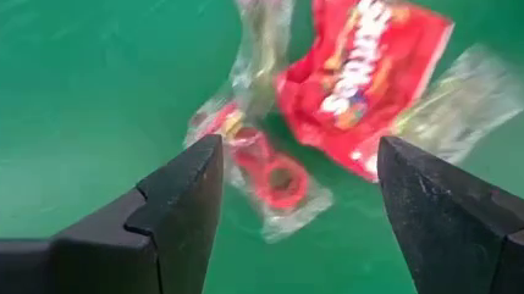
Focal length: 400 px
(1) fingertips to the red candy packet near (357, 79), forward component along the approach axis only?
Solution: approximately 7.8cm
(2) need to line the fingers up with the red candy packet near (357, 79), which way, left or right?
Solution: right
